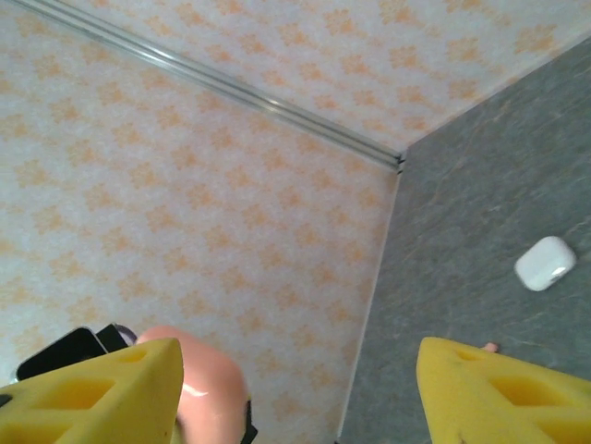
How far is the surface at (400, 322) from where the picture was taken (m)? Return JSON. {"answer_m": 0.630}
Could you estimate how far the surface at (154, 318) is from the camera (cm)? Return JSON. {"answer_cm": 70.5}
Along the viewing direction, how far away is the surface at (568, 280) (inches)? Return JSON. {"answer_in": 14.8}
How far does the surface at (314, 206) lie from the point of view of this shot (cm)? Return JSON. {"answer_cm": 84.6}
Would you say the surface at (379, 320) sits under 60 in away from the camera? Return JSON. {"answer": true}
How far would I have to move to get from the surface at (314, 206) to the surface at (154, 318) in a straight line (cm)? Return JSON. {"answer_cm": 41.5}
